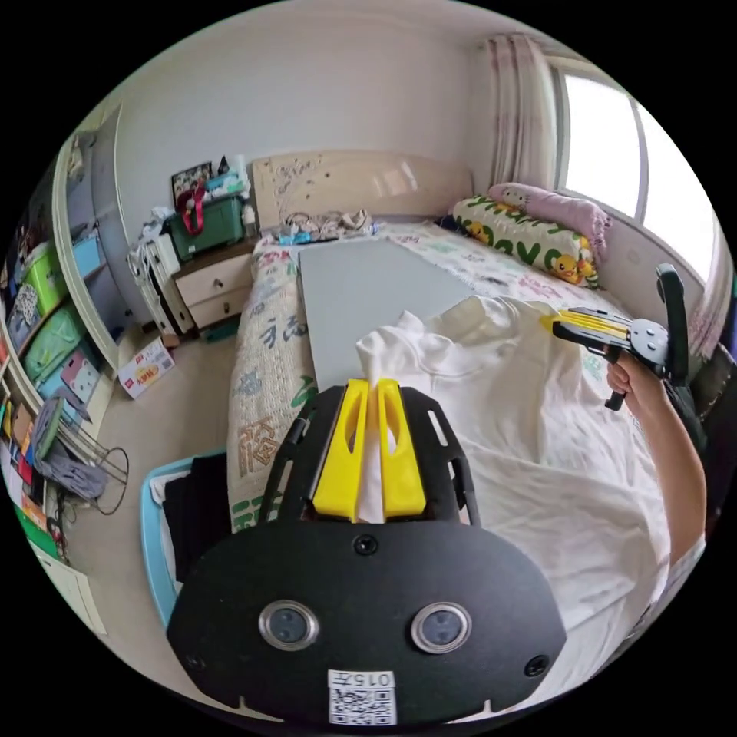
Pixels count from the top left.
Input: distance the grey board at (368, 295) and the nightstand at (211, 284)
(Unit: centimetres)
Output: 139.2 centimetres.
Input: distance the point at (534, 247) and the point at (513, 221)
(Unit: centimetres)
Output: 32.4 centimetres.
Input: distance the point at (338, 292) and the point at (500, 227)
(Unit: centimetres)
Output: 154.5 centimetres.
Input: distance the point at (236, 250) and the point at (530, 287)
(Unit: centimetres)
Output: 188.9 centimetres.
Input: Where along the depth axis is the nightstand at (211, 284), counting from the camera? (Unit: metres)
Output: 1.249 metres.
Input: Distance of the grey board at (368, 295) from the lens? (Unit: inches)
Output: 24.9 inches.
